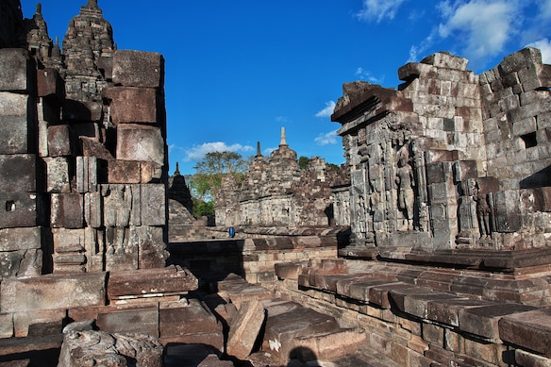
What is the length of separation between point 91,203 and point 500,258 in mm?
4733

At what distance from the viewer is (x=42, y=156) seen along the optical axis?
15.9 feet

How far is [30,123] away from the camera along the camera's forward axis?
4.75 metres

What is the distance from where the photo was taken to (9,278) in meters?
4.47

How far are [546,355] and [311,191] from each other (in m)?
19.9

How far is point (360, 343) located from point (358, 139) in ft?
14.5

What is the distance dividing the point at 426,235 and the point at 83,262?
4750 millimetres

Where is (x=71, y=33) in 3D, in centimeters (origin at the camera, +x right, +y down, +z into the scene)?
(-1311, -963, 2737)

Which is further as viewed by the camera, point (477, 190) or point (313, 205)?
point (313, 205)

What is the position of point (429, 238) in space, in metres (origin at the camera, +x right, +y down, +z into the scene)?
(2.33, 0.83, 6.36)

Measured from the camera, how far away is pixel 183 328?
4236 millimetres

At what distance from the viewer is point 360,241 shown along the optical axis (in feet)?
26.6

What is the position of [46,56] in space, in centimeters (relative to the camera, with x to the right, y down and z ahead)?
(-1435, -799, 2676)

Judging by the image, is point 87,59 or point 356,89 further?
point 87,59

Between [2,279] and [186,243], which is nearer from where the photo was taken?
[2,279]

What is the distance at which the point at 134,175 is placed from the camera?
506 cm

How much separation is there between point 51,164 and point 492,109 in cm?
697

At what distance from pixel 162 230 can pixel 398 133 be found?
13.7 ft

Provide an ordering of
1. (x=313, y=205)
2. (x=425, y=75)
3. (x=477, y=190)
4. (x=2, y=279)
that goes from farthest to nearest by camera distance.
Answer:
(x=313, y=205)
(x=425, y=75)
(x=477, y=190)
(x=2, y=279)

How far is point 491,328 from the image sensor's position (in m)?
3.63

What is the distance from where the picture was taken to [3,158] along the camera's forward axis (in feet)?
15.2

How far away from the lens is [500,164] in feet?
24.0

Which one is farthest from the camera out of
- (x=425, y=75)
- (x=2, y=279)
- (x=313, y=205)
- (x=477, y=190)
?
(x=313, y=205)
